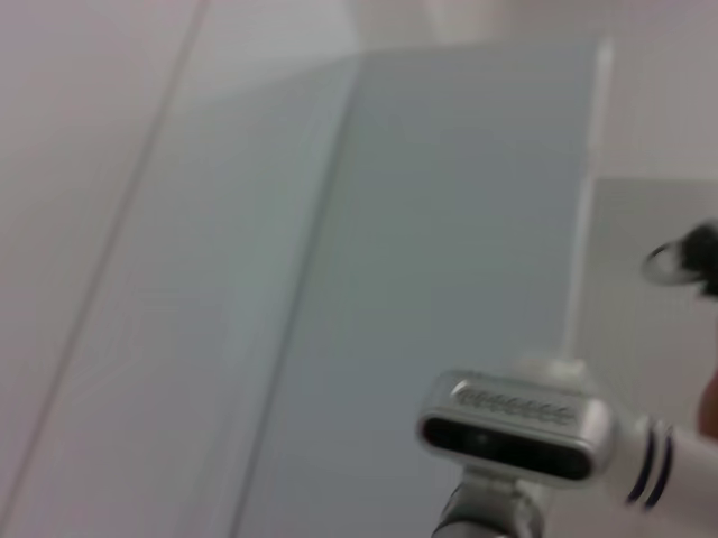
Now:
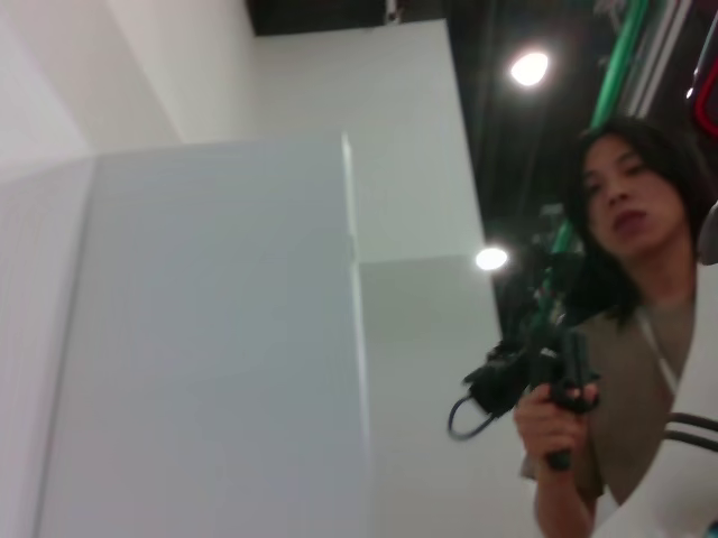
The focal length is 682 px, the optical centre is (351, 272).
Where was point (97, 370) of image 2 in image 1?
[333, 252]
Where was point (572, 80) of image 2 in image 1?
out of view
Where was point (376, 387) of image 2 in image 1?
[582, 307]
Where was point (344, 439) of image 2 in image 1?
[542, 345]
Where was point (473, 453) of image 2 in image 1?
[678, 388]
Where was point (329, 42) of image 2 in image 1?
out of view
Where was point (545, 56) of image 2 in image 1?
out of view
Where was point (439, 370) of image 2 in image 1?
[654, 300]
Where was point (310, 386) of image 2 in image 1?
[516, 292]
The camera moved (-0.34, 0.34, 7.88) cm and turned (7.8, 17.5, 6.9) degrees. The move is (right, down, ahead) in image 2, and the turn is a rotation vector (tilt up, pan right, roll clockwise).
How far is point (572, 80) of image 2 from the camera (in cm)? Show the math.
Match in image 1: out of view, so can't triangulate
Depth ≈ 367.8 cm
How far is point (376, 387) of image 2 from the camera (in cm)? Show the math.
Match in image 1: (582, 307)
Lens distortion: small
Corrected for the turn = (582, 307) rotated by (-7.8, -17.5, -6.9) degrees = (375, 383)
Disparity in y = 383 − 387 = -4 px, too small to triangulate
Depth ≈ 169.5 cm
